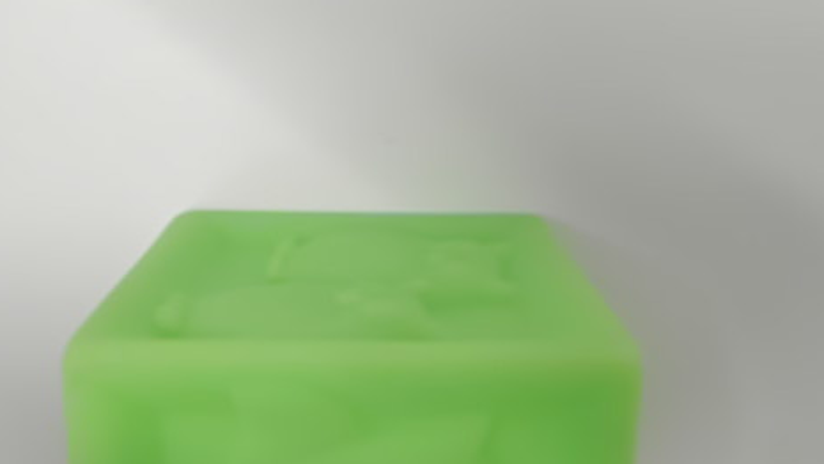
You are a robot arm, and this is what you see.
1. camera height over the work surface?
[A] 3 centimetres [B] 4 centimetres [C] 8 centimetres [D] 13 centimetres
[D] 13 centimetres
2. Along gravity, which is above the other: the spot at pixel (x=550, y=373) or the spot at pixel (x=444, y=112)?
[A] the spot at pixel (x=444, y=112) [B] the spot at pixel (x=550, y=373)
[B] the spot at pixel (x=550, y=373)
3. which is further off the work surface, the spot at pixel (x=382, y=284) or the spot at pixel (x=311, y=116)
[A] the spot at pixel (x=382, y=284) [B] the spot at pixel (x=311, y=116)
[A] the spot at pixel (x=382, y=284)
